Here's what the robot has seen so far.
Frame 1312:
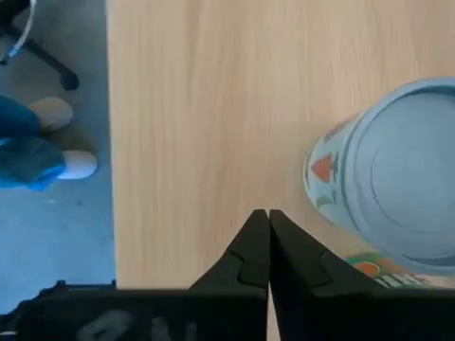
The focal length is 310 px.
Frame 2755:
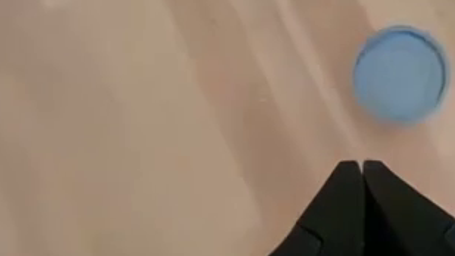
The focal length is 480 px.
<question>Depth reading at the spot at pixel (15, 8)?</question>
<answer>around 0.444 m</answer>
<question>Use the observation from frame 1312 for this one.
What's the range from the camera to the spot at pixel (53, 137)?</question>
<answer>around 1.176 m</answer>
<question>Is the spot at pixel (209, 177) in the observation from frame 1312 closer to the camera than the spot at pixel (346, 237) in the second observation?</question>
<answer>no</answer>
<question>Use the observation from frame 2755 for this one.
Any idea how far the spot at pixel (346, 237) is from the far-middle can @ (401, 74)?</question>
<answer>around 0.251 m</answer>
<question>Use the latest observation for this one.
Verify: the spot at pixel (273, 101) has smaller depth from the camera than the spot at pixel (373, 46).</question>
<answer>no</answer>
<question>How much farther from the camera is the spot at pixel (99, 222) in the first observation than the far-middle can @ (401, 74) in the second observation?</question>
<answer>0.871 m</answer>
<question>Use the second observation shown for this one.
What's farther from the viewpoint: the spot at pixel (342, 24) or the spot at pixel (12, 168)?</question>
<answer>the spot at pixel (12, 168)</answer>
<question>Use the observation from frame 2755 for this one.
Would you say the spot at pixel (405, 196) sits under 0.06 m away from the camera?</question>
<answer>no</answer>
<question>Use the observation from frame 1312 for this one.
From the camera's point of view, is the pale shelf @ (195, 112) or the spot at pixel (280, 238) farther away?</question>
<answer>the pale shelf @ (195, 112)</answer>
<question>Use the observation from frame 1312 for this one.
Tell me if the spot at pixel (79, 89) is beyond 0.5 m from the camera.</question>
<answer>yes</answer>
